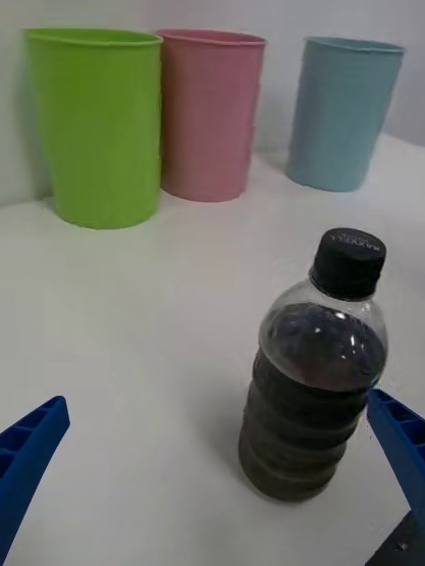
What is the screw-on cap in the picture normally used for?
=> It is normally used to seal the opening and prevent the liquid from spilling.
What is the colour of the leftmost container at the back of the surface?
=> The leftmost container is bright green.
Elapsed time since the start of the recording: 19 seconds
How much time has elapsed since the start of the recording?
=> 19 seconds
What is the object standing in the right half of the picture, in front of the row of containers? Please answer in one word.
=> Bottle
Please tell me the depth of the spot at [2, 356] as seen from the camera.
=> The depth is 35.2 centimeters.
